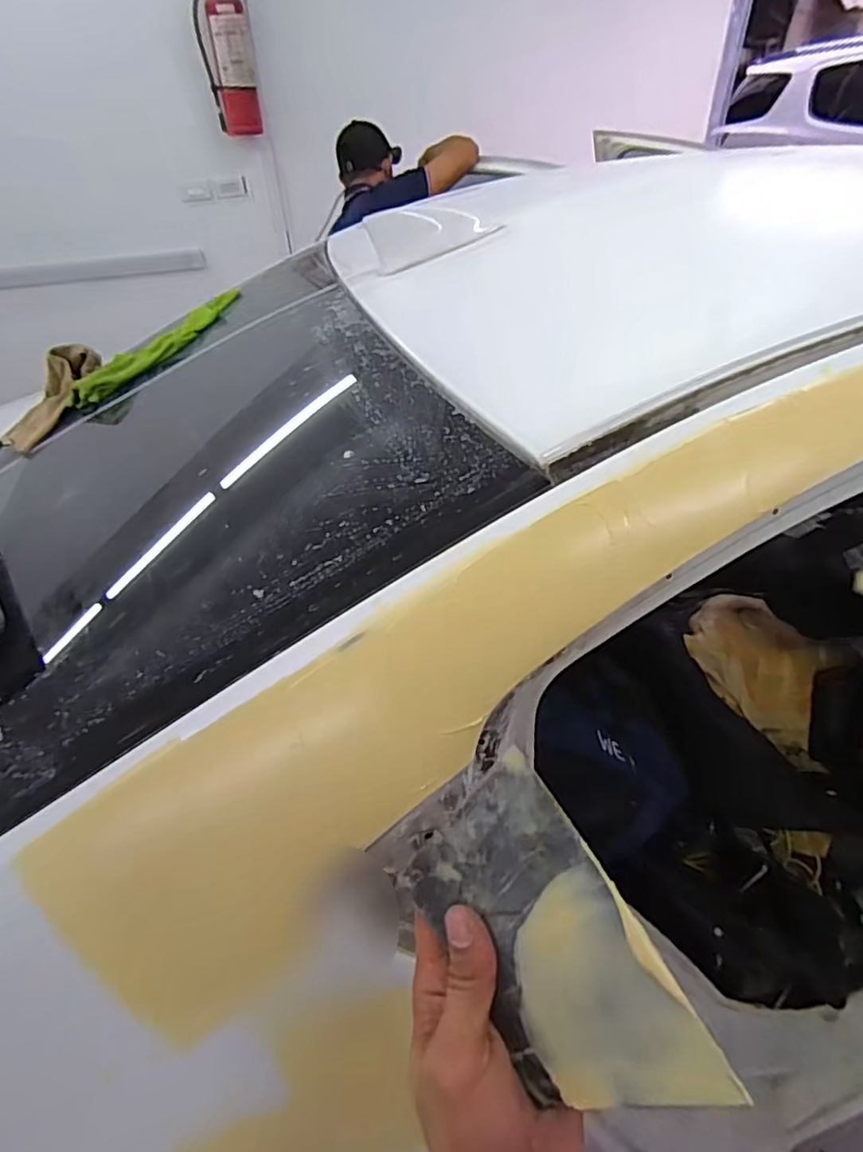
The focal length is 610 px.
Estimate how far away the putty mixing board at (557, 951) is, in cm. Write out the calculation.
Edges: (511, 748), (735, 1107)
True size ≈ 18.6 cm
Size in the image = √((735 - 511)² + (1107 - 748)²) = 423 px
Depth = focal length · true size / size in the image = 610 · 18.6 / 423 = 26.8 cm
